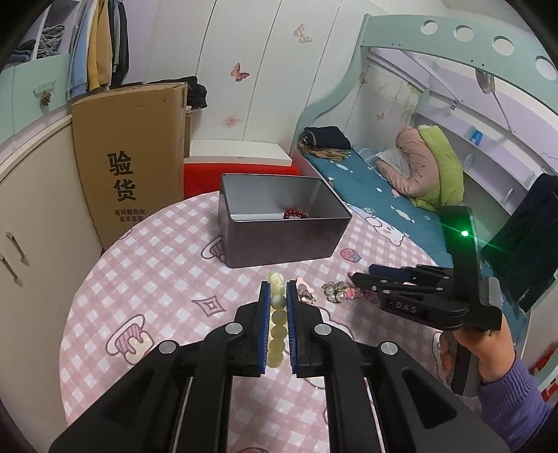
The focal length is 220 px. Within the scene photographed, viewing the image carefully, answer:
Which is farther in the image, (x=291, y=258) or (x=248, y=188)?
(x=248, y=188)

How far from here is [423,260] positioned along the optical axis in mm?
335

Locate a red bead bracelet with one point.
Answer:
(296,213)

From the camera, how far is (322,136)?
53.25 inches

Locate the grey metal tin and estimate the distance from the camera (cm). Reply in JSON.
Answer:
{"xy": [279, 223], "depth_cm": 21.4}

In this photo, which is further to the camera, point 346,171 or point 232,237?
point 346,171

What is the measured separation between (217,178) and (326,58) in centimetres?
116.1

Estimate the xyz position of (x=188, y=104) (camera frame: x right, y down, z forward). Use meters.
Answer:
(-0.501, -0.707, 0.949)

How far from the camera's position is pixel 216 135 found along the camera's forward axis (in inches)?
53.78

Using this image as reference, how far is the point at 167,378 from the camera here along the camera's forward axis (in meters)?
0.05

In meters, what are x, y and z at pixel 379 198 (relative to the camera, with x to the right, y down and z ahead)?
(0.590, -0.211, 1.178)

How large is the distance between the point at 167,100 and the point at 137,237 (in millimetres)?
566

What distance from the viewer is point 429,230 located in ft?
3.49

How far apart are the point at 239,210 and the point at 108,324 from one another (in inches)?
8.93

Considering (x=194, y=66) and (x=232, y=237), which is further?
(x=194, y=66)

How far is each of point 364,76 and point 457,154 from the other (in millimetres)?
980

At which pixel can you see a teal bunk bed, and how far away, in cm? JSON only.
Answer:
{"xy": [377, 181], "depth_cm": 136.9}

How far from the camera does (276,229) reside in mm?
218

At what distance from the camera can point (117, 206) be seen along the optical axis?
2.401 ft

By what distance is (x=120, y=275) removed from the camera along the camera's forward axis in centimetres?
18.9

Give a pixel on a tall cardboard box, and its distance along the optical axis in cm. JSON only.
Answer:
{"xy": [133, 157], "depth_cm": 63.0}
